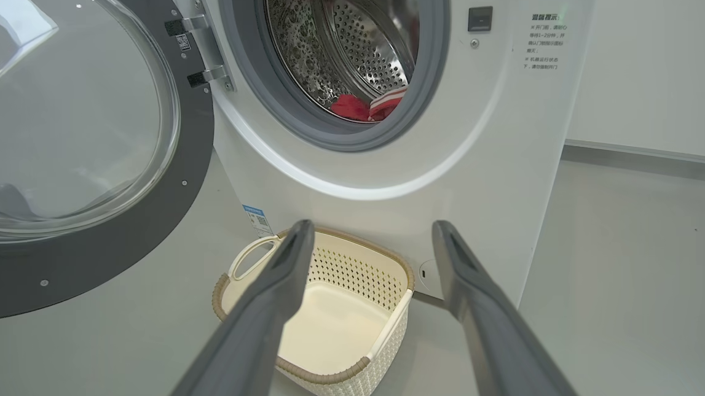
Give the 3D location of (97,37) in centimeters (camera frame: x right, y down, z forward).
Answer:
(-29.0, -18.3, 35.8)

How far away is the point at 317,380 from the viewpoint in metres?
0.362

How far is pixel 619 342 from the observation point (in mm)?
440

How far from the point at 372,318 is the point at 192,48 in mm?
507

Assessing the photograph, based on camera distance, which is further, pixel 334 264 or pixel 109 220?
pixel 334 264

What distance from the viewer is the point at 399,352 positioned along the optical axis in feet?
1.582

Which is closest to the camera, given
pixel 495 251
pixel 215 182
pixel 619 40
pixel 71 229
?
pixel 71 229

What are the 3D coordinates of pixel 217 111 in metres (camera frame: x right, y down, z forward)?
(-0.226, -0.144, 0.530)

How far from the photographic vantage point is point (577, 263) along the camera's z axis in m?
0.578

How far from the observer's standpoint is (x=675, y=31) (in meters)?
0.597

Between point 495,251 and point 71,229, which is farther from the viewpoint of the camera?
point 495,251

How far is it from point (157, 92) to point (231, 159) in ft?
0.586

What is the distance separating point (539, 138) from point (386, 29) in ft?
1.640

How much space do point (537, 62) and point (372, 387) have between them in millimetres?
433

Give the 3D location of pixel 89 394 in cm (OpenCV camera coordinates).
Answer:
(-45.0, 33.4, 48.4)

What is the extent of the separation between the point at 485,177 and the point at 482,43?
0.140m

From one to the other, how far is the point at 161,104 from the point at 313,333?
0.424 metres

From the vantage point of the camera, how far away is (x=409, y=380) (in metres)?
0.442

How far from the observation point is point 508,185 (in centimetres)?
35.0

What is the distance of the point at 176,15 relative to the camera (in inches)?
16.58

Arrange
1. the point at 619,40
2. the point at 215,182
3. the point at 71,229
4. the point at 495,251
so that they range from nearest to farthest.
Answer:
the point at 71,229
the point at 495,251
the point at 619,40
the point at 215,182

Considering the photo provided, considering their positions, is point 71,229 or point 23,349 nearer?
point 71,229

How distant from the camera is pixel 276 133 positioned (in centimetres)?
51.2
